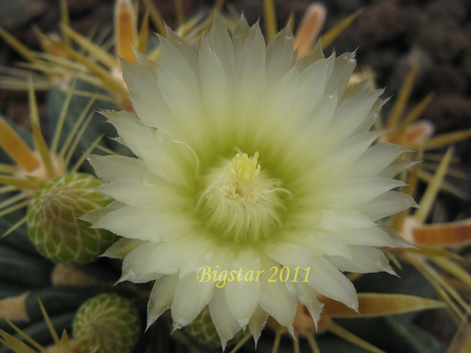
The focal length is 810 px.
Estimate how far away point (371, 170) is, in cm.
10.5
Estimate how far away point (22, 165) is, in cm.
13.2
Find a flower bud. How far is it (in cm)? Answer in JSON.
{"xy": [65, 220], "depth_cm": 11.1}
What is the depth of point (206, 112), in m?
0.11
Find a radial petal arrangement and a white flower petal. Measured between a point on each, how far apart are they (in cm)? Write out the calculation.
Radial petal arrangement: at (248, 179), depth ≈ 11.2 cm
White flower petal: at (144, 223), depth ≈ 10.0 cm
Gap across the image ≈ 1.4 cm
Depth gap = 11.2 - 10.0 = 1.2 cm
Total distance = √(gap across the image² + depth gap²) = √(1.4² + 1.2²) = 1.8 cm
